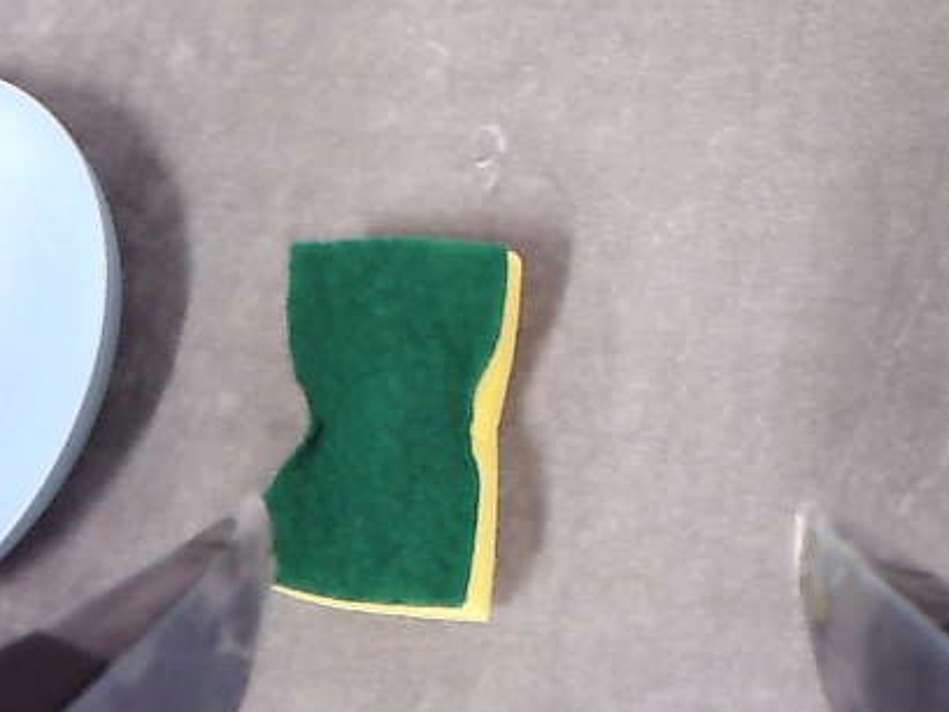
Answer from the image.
| physical length of the sponge | 0.10 meters |
